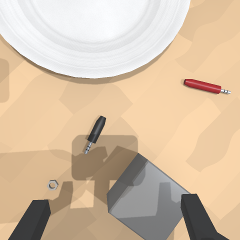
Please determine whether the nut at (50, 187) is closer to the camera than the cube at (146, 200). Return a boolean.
false

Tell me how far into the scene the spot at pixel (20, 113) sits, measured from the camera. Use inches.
Looks like 9.7 inches.

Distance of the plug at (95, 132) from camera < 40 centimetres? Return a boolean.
true

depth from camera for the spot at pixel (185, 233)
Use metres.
Roughly 0.257 metres from the viewpoint.

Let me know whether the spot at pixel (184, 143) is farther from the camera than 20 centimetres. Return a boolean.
true

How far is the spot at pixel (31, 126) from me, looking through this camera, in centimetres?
The depth is 24.6 centimetres.

